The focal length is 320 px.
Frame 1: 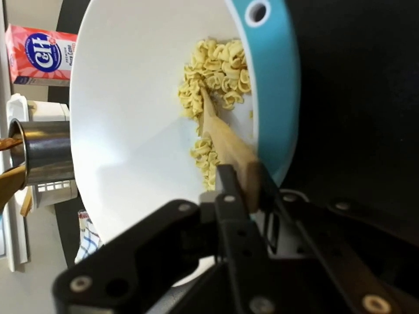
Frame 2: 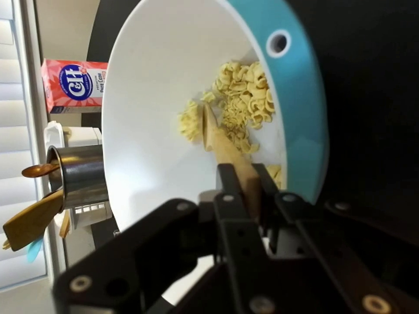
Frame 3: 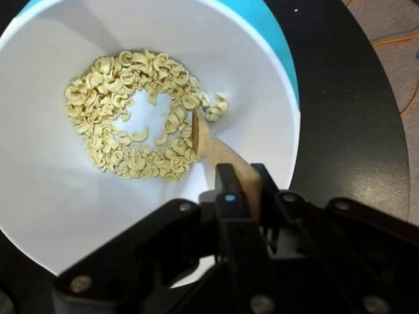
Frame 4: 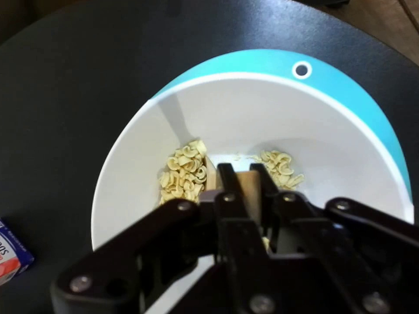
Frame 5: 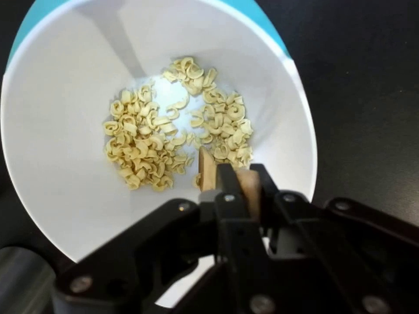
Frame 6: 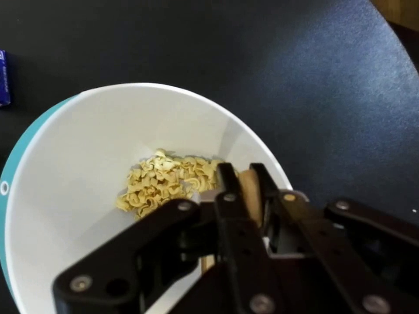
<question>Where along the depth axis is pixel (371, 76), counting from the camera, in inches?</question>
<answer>Along the camera's viewing axis, pixel (371, 76) is 14.8 inches out.</answer>
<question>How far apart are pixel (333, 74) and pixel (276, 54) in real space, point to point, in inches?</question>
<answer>Between pixel (333, 74) and pixel (276, 54), the distance is 2.9 inches.</answer>
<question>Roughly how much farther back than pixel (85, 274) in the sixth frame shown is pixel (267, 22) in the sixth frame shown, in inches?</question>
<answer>Subtracting the depth of pixel (85, 274) in the sixth frame shown from that of pixel (267, 22) in the sixth frame shown gives 12.9 inches.</answer>
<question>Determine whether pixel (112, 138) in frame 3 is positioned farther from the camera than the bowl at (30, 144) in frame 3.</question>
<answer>Yes.</answer>
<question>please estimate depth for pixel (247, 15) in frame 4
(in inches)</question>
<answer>The image puts pixel (247, 15) in frame 4 at a depth of 16.9 inches.</answer>
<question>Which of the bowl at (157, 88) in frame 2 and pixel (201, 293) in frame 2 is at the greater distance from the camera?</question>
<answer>In terms of distance to the camera, between the bowl at (157, 88) in frame 2 and pixel (201, 293) in frame 2 the larger belongs to the bowl at (157, 88) in frame 2.</answer>
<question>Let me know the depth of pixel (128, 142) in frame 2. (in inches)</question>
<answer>In camera coordinates, pixel (128, 142) in frame 2 has a depth of 16.5 inches.</answer>
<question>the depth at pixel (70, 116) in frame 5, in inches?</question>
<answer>Pixel (70, 116) in frame 5 has a depth from the camera of 13.0 inches.</answer>
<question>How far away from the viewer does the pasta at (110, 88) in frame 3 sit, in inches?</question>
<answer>The pasta at (110, 88) in frame 3 appears at a camera distance of 15.1 inches.</answer>
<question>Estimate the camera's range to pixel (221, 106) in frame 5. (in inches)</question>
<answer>The camera is separated from pixel (221, 106) in frame 5 by 14.9 inches.</answer>
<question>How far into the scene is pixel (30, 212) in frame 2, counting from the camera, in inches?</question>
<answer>Pixel (30, 212) in frame 2 has a depth from the camera of 21.3 inches.</answer>
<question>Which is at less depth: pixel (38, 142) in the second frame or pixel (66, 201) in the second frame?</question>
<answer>When pixel (38, 142) in the second frame and pixel (66, 201) in the second frame are compared by distance to the camera, the closer is pixel (66, 201) in the second frame.</answer>
